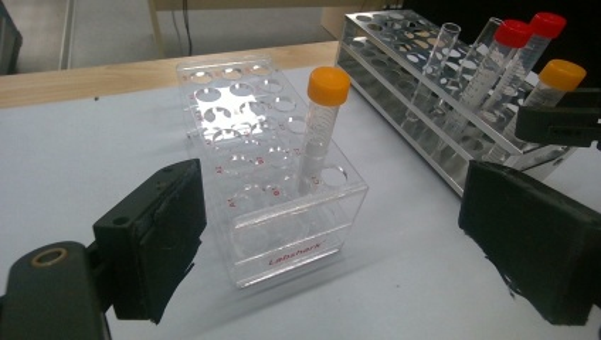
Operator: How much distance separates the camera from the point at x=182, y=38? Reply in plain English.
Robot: Along the camera's viewing axis, the point at x=182, y=38 is 179.9 centimetres out.
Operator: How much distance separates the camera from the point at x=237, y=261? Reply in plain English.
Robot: Along the camera's viewing axis, the point at x=237, y=261 is 17.2 centimetres out.
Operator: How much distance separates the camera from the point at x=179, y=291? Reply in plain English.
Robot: Along the camera's viewing axis, the point at x=179, y=291 is 19.1 centimetres out.
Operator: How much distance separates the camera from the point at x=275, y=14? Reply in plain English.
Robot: Along the camera's viewing axis, the point at x=275, y=14 is 232.1 centimetres out.
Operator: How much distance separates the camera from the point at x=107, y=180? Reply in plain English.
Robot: Along the camera's viewing axis, the point at x=107, y=180 is 24.2 centimetres out.
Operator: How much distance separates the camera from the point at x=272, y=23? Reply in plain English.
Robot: Along the camera's viewing axis, the point at x=272, y=23 is 220.4 centimetres out.
